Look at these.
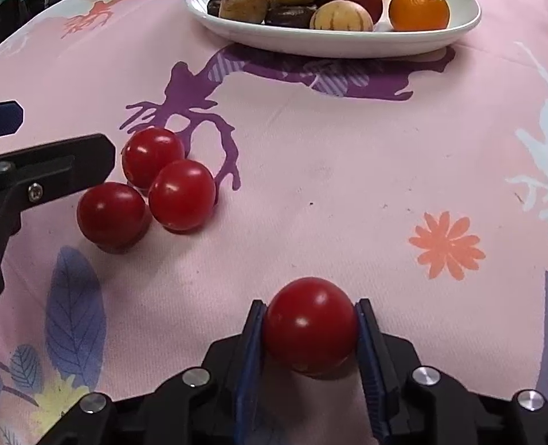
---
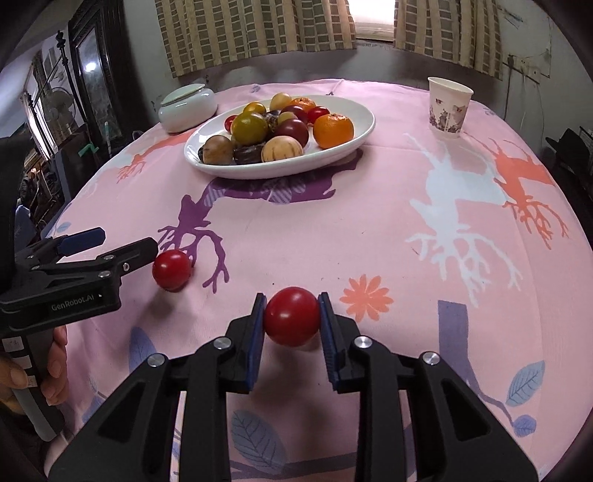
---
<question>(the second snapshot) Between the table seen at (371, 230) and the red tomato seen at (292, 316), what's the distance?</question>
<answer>roughly 10 cm</answer>
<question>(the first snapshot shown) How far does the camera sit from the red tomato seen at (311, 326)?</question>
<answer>roughly 10 cm</answer>
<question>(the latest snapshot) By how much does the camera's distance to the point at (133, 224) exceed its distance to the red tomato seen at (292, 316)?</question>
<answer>roughly 12 cm</answer>
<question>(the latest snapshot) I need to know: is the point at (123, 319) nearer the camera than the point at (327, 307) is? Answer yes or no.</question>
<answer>no</answer>
